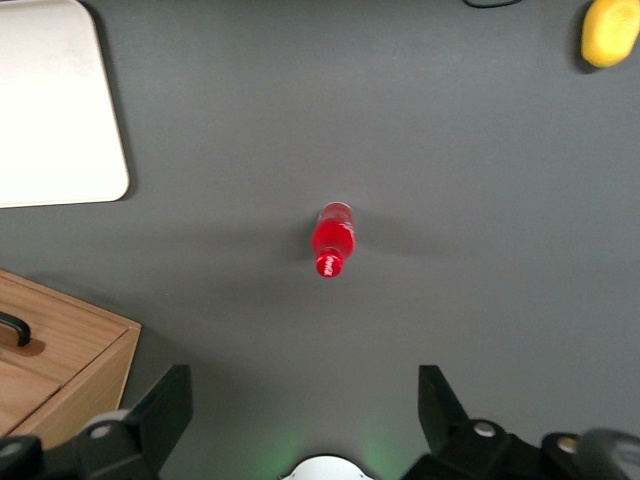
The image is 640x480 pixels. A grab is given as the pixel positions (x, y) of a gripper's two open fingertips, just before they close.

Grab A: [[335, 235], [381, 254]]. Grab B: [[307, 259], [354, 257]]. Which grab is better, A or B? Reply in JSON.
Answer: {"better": "B", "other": "slips"}

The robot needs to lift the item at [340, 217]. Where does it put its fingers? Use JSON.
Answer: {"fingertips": [[306, 243], [356, 262]]}

